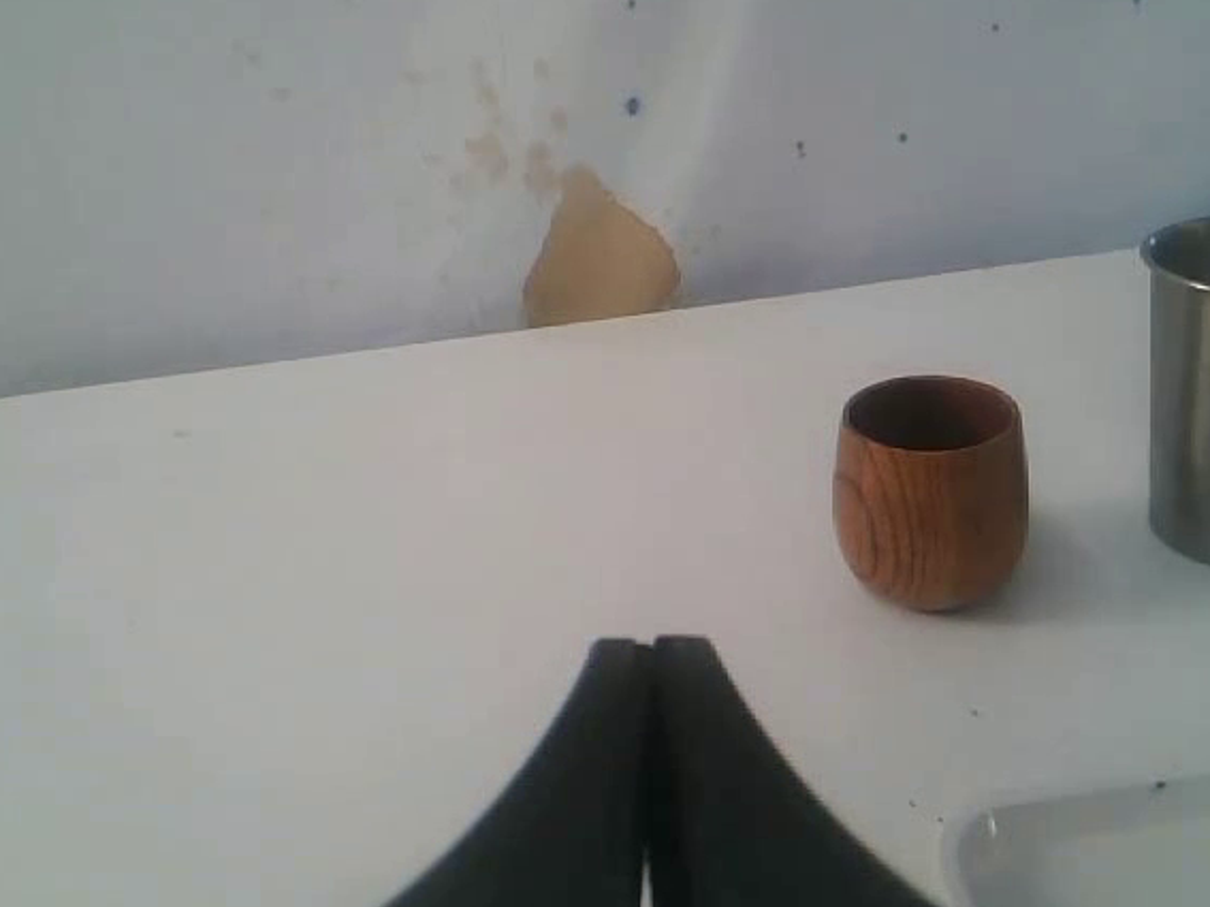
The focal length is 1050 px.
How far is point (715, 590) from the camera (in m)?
0.446
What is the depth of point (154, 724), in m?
0.412
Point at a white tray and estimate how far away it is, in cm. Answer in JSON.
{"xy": [1149, 880], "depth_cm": 30.0}
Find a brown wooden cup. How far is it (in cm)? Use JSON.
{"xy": [933, 491], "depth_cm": 37.9}
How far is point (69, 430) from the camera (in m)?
0.671
